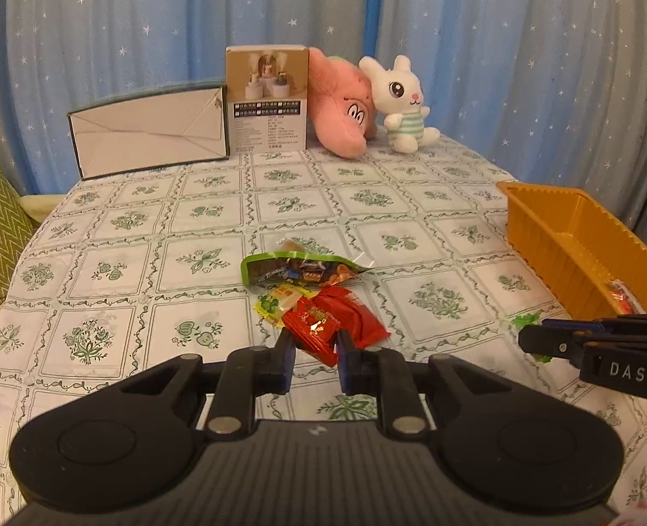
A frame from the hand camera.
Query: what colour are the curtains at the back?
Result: blue with small pale stars
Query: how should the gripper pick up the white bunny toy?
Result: gently, around its soft body
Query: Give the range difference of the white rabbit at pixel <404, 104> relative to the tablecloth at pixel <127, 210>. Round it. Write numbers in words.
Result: six inches
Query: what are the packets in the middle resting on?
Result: they're on a table covered with a cloth that has a green plant print in squares.
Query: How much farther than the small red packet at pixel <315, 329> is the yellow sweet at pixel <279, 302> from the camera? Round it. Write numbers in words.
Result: four inches
